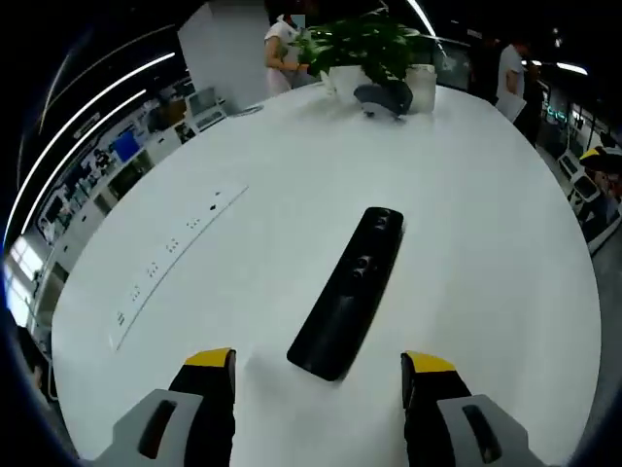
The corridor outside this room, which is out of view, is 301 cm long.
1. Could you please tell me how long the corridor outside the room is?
The corridor outside the room is 301 cm long.
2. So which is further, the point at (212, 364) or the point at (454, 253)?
The point at (454, 253).
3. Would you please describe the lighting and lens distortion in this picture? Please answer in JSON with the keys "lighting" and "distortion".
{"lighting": "bright tabletop with dark surroundings and linear ceiling lights", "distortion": "strong fisheye curvature"}
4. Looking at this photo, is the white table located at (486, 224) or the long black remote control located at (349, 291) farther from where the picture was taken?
The white table.
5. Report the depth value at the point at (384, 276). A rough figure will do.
6 inches.
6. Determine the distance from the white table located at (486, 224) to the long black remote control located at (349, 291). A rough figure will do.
7 inches.
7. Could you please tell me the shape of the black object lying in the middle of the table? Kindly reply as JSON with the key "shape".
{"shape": "long and narrow, roughly rectangular with rounded corners"}
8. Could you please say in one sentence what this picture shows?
A fisheye view shows a long black object and a white strip on a white table, with gripper parts in the foreground and a green potted plant and people in the background.
